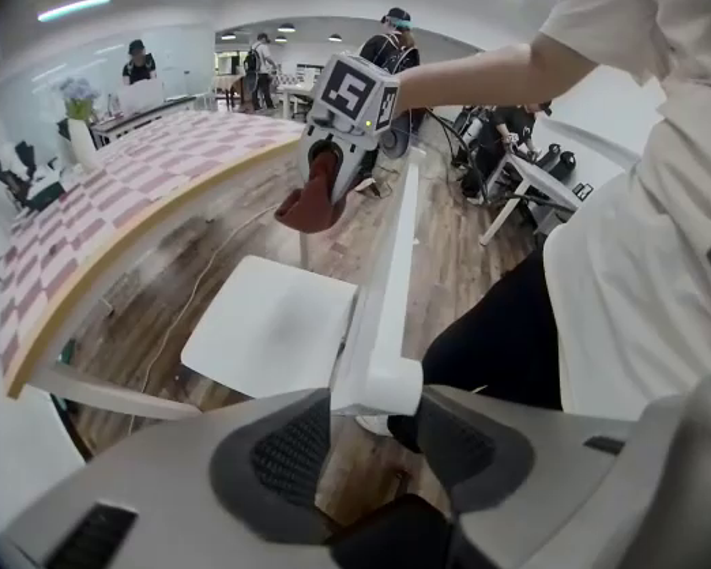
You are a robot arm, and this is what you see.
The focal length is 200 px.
camera range to the spot at pixel x=244, y=311 (mm)	558
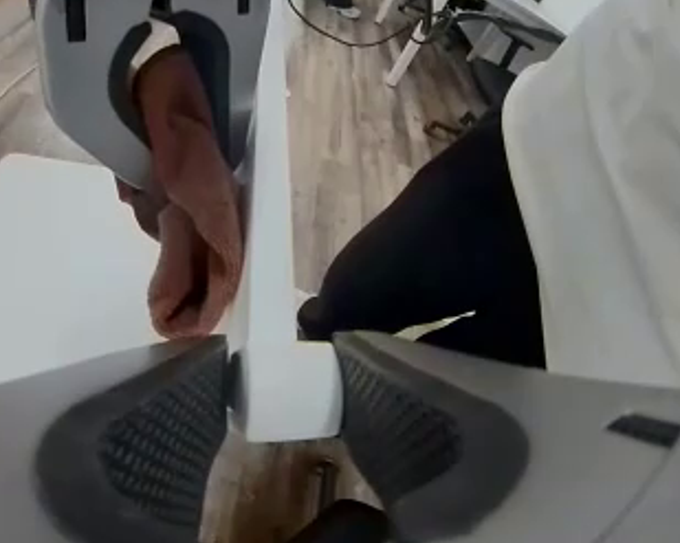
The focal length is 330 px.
camera range to the spot at pixel x=331, y=374 (mm)	101
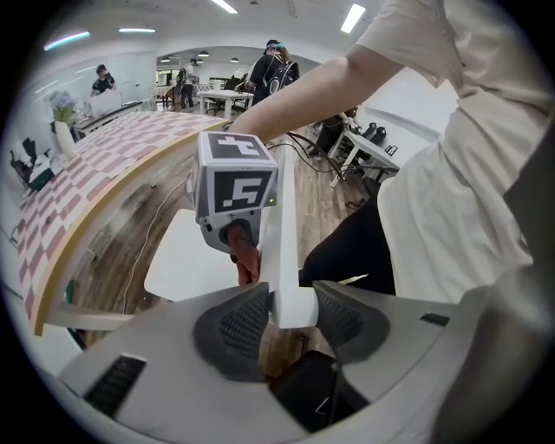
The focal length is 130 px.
camera range to the spot at pixel x=245, y=231 (mm)	220
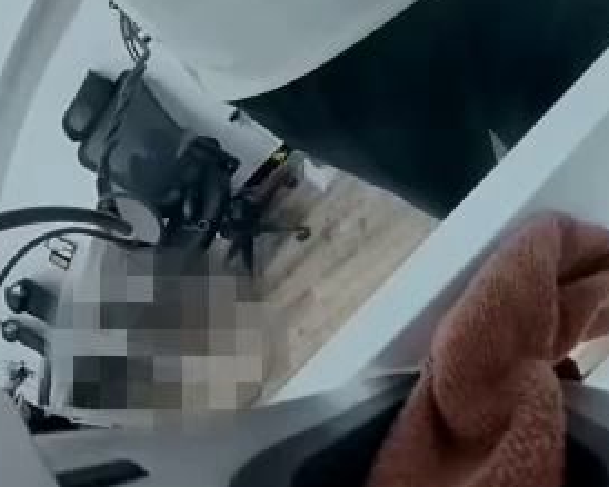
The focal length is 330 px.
camera range to the spot at pixel x=272, y=345 (mm)	1594
